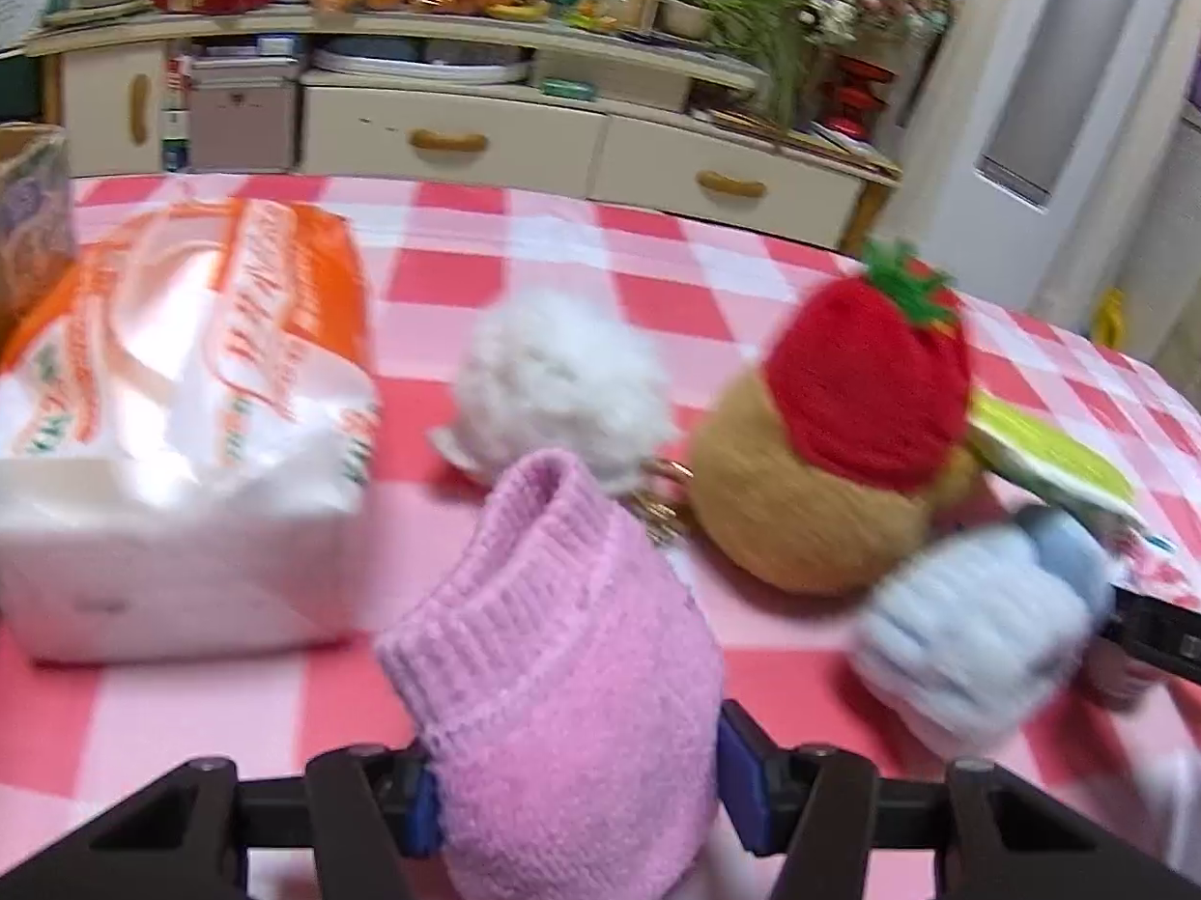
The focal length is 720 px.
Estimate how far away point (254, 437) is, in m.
0.12
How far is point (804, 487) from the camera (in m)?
0.17
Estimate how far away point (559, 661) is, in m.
0.11
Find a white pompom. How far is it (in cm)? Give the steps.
Position in the image: (554, 370)
Edges: (463, 360), (665, 444)
Size in the image = √((665 − 463)² + (444 − 360)²) = 219 px
Physical size ≈ 5.8 cm
Distance from the camera = focal length × physical size / size in the image = 720 × 5.8 / 219 = 19.1 cm
